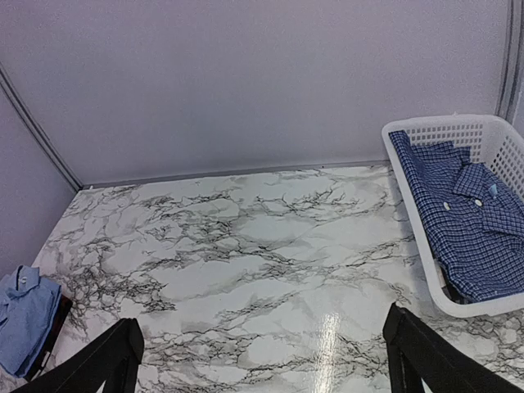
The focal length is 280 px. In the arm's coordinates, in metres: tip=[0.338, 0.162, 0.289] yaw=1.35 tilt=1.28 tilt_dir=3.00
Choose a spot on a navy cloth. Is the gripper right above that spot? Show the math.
Navy cloth: pixel (473, 227)
Going straight down, the gripper lands: below the picture
Gap right in the picture ≈ 0.252 m
Gap up in the picture ≈ 0.156 m
Picture right, in the arm's axes = (cos(yaw), sin(yaw)) = (cos(1.35), sin(1.35)) = (0.219, 0.976)
Picture up, in the arm's axes = (-sin(yaw), cos(yaw)) = (-0.976, 0.219)
Move = gap right · picture right + gap up · picture up = 0.252 · (0.219, 0.976) + 0.156 · (-0.976, 0.219) = (-0.097, 0.280) m
Target = tip + move = (0.338, 0.162) + (-0.097, 0.280) = (0.241, 0.442) m
Length of the move = √((-0.097)² + 0.280²) = 0.296 m
Lined up (within 0.02 m)? 0.296 ≥ 0.02, so no
